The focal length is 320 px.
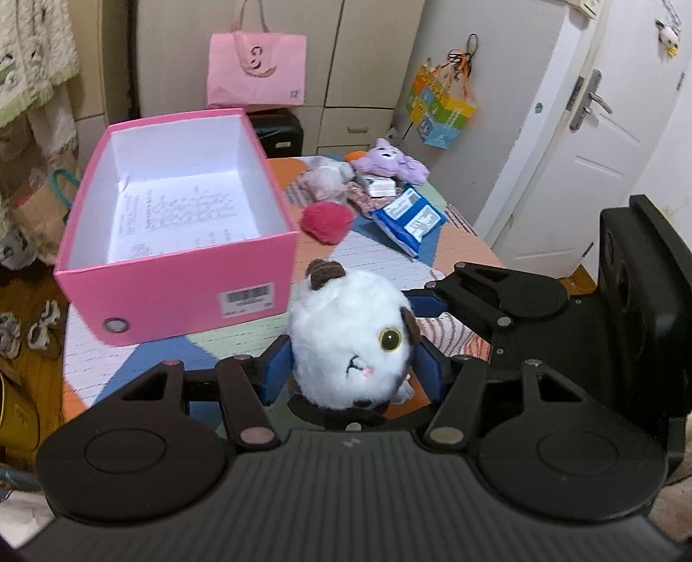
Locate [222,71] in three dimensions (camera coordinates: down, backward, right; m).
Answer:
(-0.602, -0.806, -0.389)

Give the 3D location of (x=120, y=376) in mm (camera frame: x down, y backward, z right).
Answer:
(101, -230, -212)

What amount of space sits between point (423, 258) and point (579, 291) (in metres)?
1.610

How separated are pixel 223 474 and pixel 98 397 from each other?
27.7 cm

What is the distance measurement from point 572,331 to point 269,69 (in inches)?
41.19

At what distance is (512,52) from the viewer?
711 millimetres

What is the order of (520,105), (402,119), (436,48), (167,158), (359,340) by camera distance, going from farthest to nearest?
(402,119) → (436,48) → (520,105) → (167,158) → (359,340)

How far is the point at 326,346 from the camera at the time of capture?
0.133m

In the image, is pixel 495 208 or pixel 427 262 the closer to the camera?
pixel 427 262

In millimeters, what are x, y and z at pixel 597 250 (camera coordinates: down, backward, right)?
(-88, -1374, 1348)

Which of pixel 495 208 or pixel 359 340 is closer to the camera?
pixel 359 340

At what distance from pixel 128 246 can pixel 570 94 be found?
110.7 cm

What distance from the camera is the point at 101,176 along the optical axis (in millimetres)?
301

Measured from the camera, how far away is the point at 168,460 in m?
0.045

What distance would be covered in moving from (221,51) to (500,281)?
3.361ft

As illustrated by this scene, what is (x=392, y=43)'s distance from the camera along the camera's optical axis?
1054mm

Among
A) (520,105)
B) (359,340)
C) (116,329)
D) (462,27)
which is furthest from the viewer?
(462,27)

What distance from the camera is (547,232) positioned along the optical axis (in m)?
1.146

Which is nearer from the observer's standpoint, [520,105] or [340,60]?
[520,105]

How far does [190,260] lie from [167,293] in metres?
0.042

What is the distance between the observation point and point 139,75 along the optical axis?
754mm

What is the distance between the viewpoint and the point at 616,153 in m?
0.885

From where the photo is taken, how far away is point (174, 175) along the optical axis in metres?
0.431
